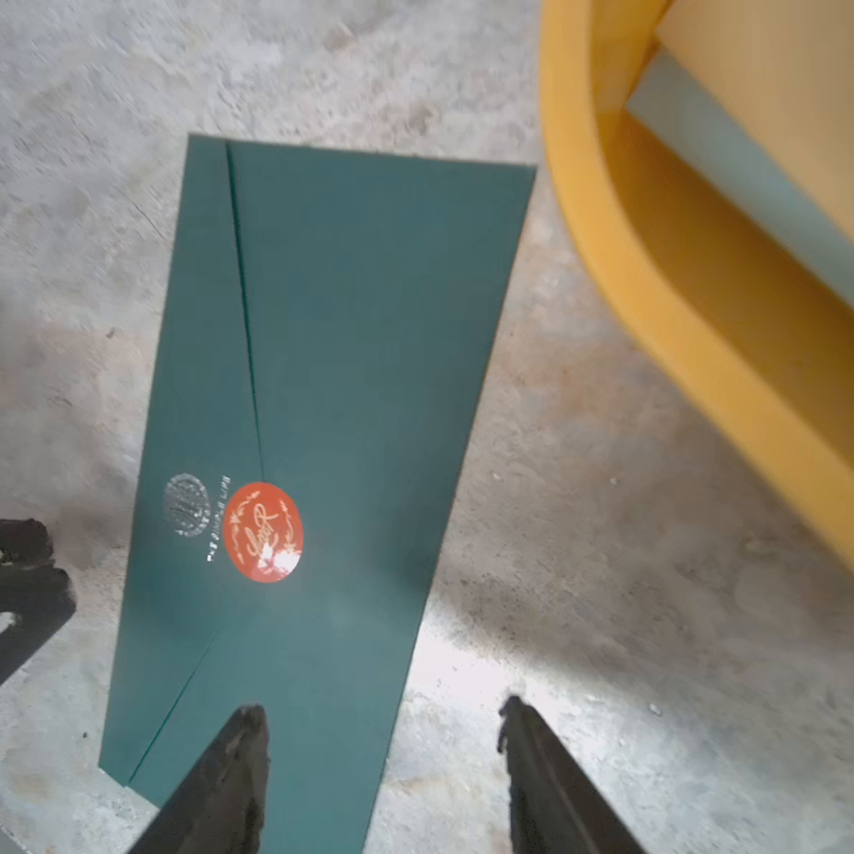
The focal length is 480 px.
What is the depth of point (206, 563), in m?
0.168
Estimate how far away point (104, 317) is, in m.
0.177
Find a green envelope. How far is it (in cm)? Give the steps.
Position in the image: (341, 265)
Opposite edges: (271, 756), (361, 154)
Apparent size = √((361 − 271)² + (756 − 154)²) = 609 px
Physical size ≈ 18.2 cm
Distance from the camera = focal length × physical size / apparent size = 480 × 18.2 / 609 = 14.3 cm
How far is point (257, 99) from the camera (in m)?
0.149
